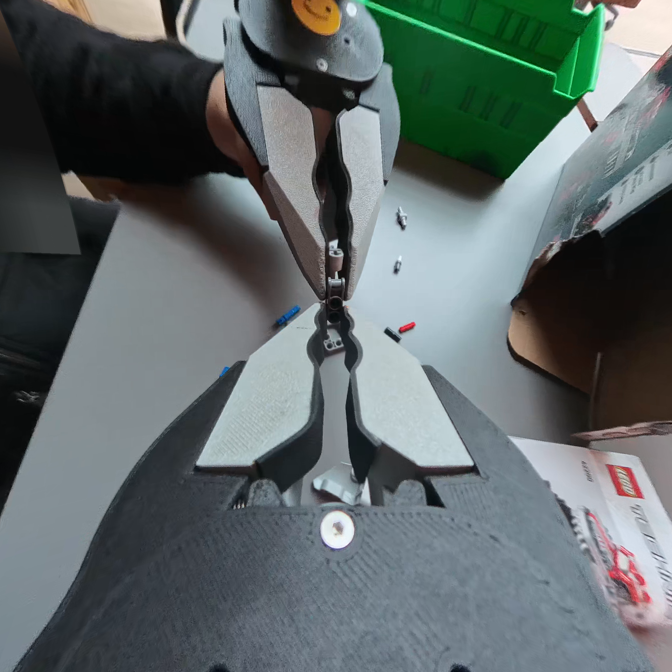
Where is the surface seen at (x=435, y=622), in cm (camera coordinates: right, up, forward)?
(1.4, -4.1, 4.0)

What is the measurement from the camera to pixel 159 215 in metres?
0.266

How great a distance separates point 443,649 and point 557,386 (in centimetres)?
27.6

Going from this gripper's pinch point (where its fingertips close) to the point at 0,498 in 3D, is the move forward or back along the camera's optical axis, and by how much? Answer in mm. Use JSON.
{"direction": "forward", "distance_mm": 92}

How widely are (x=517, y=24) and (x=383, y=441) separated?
56.3 centimetres

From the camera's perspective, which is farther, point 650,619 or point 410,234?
point 410,234

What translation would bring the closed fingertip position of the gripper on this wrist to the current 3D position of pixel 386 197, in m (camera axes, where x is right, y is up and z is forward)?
(0.056, 0.140, 0.160)

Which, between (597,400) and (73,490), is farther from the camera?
(597,400)

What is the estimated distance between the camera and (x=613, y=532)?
0.593ft

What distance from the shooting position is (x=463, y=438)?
71 millimetres

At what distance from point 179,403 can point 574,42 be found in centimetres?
60.6

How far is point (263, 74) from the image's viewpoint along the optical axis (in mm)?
133

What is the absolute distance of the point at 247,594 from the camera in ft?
0.139

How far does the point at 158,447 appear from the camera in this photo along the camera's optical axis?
2.67 inches

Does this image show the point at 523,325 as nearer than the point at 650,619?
No

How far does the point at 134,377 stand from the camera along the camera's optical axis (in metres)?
0.207

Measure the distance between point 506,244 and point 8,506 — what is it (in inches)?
17.88

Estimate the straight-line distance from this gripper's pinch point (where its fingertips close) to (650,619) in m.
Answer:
0.257

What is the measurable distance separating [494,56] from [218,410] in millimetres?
372

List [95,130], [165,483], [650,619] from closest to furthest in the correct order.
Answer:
[165,483]
[650,619]
[95,130]

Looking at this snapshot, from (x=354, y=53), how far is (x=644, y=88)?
0.326 metres

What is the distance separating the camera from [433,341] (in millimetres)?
250

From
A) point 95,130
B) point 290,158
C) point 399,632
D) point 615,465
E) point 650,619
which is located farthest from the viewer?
point 95,130

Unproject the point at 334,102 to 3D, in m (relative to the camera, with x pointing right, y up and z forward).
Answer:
(-0.001, 0.128, 0.155)

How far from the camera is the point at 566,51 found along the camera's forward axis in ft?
1.191

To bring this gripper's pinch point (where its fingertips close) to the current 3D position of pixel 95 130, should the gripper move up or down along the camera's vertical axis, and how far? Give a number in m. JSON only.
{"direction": "up", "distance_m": 0.160}

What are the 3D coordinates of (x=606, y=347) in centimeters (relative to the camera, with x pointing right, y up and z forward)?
(24.9, -1.1, 26.0)
